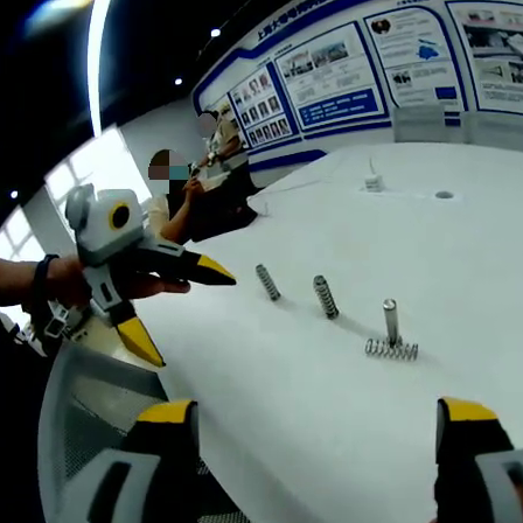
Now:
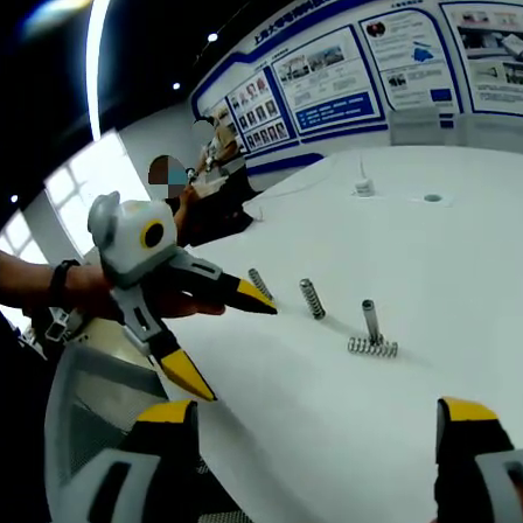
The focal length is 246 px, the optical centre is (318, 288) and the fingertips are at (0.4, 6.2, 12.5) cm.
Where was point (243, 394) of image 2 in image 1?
[247, 394]
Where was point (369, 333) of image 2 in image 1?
[388, 334]
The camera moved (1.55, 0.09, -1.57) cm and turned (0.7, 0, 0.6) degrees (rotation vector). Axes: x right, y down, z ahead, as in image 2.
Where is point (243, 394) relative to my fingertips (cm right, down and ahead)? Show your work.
Same point in image 1: (247, 394)
Lens distortion: too large to triangulate
Depth by eye ≈ 25.5 cm
Right of the camera ≈ -8.6 cm
Down from the camera ≈ 12.2 cm
Offset = (right, down, depth) - fingertips = (-8.6, 12.2, 25.5) - (0.4, 6.2, 12.5) = (-9.0, 6.0, 13.0) cm
Between the fingers? no
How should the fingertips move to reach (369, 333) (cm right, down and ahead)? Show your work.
Same point in image 1: (388, 334)
Lens distortion: small
Corrected for the turn = (388, 334) rotated by (-0.7, 0, -0.6) degrees = (389, 336)
Parallax in x = 389 - 369 = 20 px
Pixels from centre = 389 - 318 = 71 px
Depth = (focal length * move right - pixels from centre * move ahead) / parallax = (246 * 1.55 - 71 * (-1.57)) / 20 = (381.3 - (-111.47)) / 20 = 492.77 / 20 = 24.6 cm
Right of the camera ≈ 5.2 cm
Down from the camera ≈ 4.7 cm
Offset = (right, down, depth) - fingertips = (5.2, 4.7, 24.6) - (0.4, 6.2, 12.5) = (4.8, -1.5, 12.1) cm
Between the fingers? no
